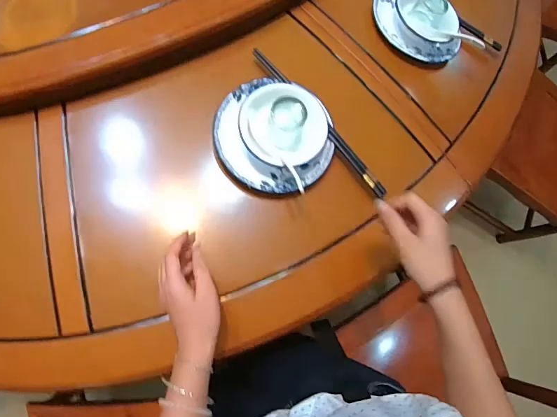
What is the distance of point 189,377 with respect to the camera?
407mm

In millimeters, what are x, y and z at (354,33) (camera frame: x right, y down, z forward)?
(130, -283, 653)

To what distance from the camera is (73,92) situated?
1.783 ft

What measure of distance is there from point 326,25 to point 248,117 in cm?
23.5

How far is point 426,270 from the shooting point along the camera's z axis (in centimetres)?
39.9

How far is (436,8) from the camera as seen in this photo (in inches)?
23.28

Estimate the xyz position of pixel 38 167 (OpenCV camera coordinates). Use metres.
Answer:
(-0.329, -0.059, 0.526)

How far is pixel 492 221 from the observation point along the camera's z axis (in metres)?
1.399

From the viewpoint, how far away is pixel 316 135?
1.775 feet

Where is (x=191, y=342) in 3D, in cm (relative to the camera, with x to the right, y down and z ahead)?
(-8.6, 13.7, 41.7)

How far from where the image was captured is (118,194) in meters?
2.741

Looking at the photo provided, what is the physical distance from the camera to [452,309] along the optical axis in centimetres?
38.2

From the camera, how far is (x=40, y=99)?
53.1 cm
